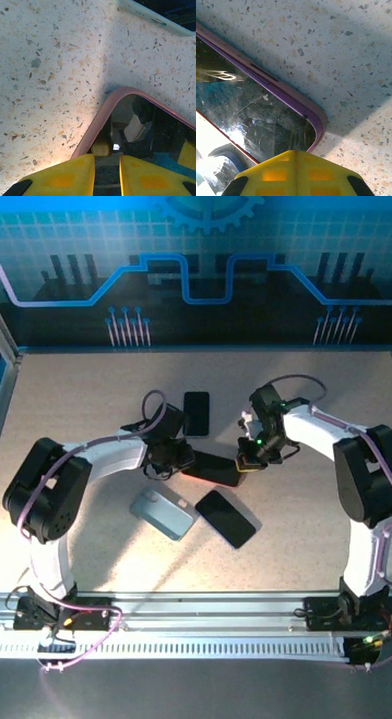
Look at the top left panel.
[INFO] fingers to the pale teal-rimmed dark slab @ (173,14) forward along the gripper's axis: 0.05 m.
[INFO] the pale teal-rimmed dark slab @ (173,14) horizontal offset from tool tip: 0.04 m to the right.
[INFO] Fingers up or down in cam image for the pale teal-rimmed dark slab @ (173,14): Up.
